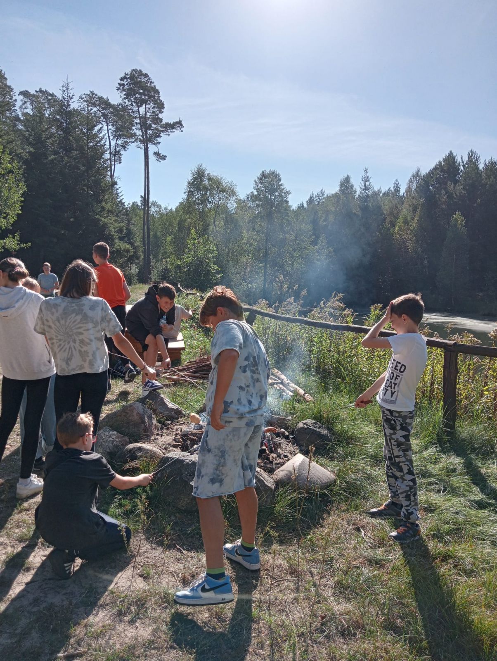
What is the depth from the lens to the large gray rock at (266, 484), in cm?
339.7
